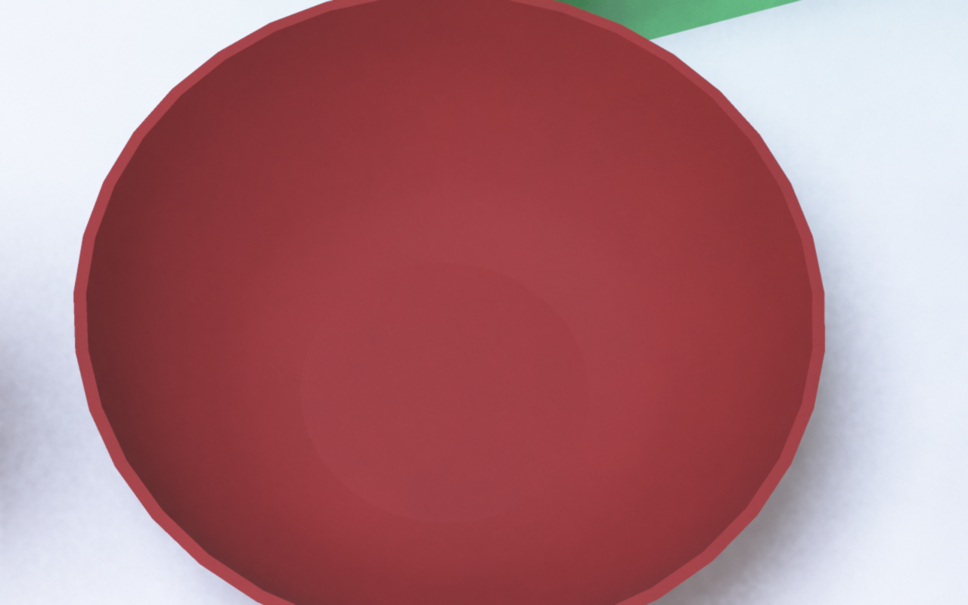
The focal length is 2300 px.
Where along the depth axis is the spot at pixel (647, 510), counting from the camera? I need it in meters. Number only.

0.561

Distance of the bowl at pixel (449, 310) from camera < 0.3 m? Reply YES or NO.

NO

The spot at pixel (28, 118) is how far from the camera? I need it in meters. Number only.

0.626

